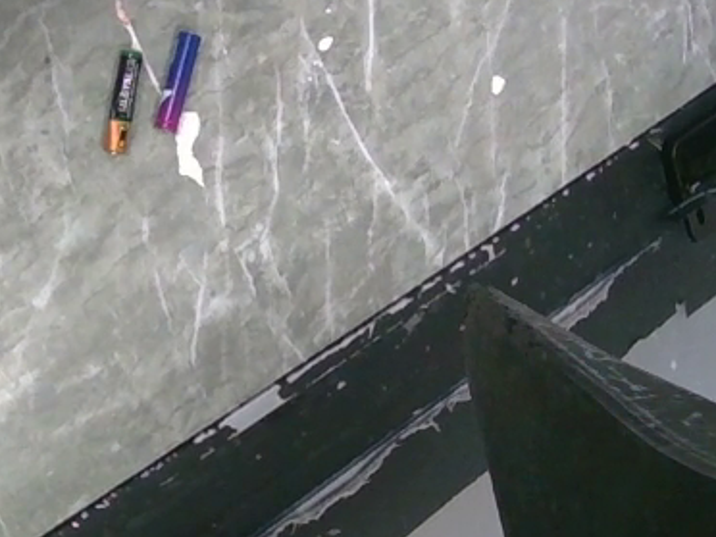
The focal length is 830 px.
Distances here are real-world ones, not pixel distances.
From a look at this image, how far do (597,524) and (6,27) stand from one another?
0.294 metres

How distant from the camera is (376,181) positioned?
16.30 inches

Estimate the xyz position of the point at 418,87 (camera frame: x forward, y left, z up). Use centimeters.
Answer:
(41.9, -2.9, 9.1)

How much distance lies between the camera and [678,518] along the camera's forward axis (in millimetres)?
80

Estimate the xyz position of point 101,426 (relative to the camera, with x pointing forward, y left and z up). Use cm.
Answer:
(35.9, 11.3, -6.9)

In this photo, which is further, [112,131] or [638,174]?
[638,174]

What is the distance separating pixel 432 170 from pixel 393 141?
0.028m

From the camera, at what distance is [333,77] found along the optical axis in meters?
0.391

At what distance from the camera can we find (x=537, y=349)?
117 mm

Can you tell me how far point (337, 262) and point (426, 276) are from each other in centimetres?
5.5

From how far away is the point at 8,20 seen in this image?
0.308m

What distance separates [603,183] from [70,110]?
0.310 meters

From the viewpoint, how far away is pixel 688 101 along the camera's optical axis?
1.732ft

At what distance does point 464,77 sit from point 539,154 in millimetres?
68

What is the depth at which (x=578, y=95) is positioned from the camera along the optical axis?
477mm

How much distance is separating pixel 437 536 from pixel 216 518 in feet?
0.440

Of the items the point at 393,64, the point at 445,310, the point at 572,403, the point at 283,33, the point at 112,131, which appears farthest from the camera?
the point at 445,310

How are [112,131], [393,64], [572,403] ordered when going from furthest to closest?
[393,64], [112,131], [572,403]

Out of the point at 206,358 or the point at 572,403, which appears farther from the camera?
the point at 206,358

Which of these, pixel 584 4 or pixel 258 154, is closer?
pixel 258 154

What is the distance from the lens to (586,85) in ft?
1.573

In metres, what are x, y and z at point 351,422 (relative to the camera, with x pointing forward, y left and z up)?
(0.430, 0.005, -0.077)

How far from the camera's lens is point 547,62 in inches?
18.14
